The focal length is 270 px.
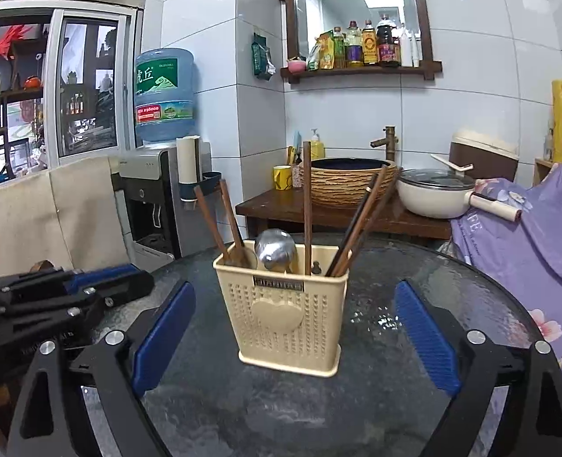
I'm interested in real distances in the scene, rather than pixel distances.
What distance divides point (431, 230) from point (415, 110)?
620mm

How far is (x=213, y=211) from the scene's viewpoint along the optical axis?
122.6 centimetres

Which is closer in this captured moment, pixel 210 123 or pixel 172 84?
pixel 172 84

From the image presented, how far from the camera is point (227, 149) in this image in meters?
1.078

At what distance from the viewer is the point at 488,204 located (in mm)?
616

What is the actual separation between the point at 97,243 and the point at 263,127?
0.930 meters

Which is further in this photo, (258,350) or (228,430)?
(258,350)

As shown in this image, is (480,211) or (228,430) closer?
(228,430)

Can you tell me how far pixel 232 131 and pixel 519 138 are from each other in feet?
4.250

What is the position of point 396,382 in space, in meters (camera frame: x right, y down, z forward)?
(0.141, 0.199, 0.279)

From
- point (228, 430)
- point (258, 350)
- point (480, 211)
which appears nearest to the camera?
point (228, 430)

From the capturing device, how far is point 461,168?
2.397 feet

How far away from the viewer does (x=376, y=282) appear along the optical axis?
505 mm

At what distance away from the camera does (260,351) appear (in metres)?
0.325

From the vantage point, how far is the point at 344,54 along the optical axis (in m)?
1.013

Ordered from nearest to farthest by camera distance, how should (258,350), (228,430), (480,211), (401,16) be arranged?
(228,430), (258,350), (480,211), (401,16)

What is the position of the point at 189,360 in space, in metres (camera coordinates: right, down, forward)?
(-0.132, 0.192, 0.342)

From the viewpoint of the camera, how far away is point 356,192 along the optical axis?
0.877 metres

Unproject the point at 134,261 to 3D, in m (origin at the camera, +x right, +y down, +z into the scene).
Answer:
(-0.725, 0.176, 1.191)

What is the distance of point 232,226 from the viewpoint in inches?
13.00

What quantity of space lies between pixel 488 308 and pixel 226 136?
105.4 cm

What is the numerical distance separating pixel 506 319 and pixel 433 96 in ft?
3.369

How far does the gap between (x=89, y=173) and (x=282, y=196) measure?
872mm
